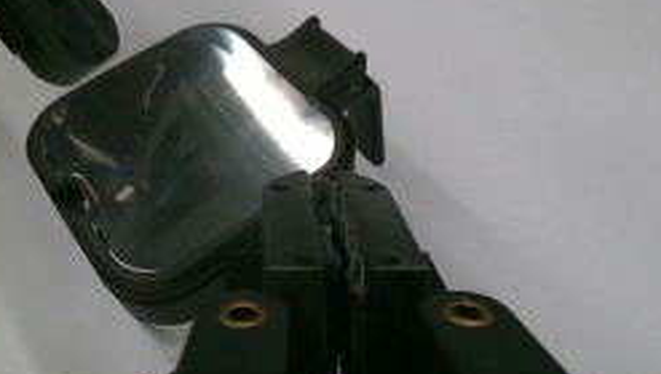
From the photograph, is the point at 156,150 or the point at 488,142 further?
the point at 488,142

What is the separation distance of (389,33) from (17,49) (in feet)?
0.59

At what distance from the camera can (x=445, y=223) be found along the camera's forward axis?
23.6cm

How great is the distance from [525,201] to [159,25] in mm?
204

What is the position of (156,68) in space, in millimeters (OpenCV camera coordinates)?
(-52, -35, 168)

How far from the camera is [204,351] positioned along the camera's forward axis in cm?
6.2

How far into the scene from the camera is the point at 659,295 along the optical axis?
220 millimetres

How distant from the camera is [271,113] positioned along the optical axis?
15.8cm

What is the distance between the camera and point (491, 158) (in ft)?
0.83

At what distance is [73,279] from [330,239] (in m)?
0.17

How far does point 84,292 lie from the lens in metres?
0.22

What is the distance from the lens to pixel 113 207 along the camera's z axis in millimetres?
139

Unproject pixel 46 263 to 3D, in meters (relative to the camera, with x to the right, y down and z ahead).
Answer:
(-0.116, 0.031, 0.228)

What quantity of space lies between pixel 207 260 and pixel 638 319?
0.536ft

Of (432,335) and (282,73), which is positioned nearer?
(432,335)

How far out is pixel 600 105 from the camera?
0.27m

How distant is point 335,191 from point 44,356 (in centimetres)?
16.1

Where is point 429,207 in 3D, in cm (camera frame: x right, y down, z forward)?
(3.9, 0.8, 24.0)

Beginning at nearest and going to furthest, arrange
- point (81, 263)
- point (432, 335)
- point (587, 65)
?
point (432, 335) → point (81, 263) → point (587, 65)

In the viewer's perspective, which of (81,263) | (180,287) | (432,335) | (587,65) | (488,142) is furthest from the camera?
(587,65)

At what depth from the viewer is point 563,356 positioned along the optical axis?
0.682 ft

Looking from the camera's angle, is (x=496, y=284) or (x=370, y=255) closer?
(x=370, y=255)

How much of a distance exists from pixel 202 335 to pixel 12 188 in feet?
0.74
